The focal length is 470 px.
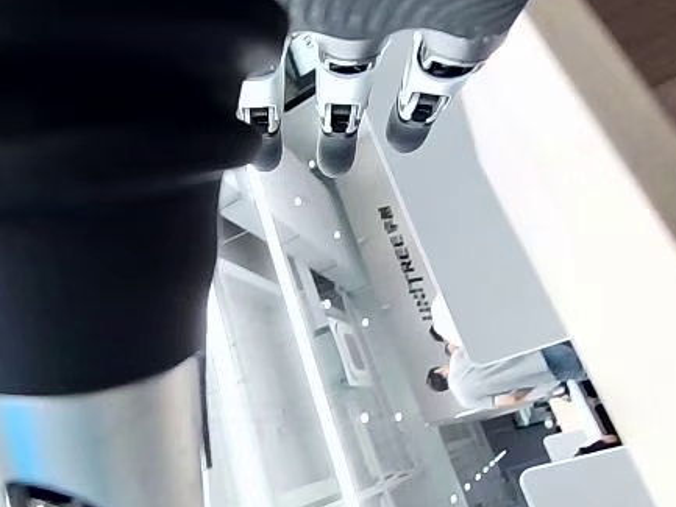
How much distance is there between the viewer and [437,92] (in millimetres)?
134

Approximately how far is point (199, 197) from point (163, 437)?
0.137ft

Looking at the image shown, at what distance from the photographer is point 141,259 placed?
64mm

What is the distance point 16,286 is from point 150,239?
0.061ft

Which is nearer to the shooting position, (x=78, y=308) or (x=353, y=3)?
(x=78, y=308)

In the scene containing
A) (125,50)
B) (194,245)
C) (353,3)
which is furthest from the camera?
(353,3)

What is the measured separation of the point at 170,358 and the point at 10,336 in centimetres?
2.4

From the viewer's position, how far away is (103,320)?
6.4 centimetres

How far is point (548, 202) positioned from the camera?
300mm

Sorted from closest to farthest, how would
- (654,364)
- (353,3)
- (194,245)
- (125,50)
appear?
(125,50), (194,245), (353,3), (654,364)

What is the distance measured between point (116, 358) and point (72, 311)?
12 mm

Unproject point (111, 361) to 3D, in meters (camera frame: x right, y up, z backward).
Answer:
(-0.035, -0.017, -0.068)

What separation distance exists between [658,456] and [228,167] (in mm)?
288

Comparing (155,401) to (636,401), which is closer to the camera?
(155,401)

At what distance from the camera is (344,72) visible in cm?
14.1

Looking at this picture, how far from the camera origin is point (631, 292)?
24.5 centimetres

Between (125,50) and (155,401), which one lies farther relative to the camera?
(155,401)

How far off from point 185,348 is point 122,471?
0.02m

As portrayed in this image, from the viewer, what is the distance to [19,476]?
0.07 m

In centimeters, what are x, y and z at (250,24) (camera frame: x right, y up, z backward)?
(-1.2, 3.0, -6.2)

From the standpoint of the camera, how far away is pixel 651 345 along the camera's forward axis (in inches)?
9.42

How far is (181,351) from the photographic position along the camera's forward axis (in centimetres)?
7.5

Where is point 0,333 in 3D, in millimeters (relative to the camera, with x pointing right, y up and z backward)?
(-46, -11, -57)
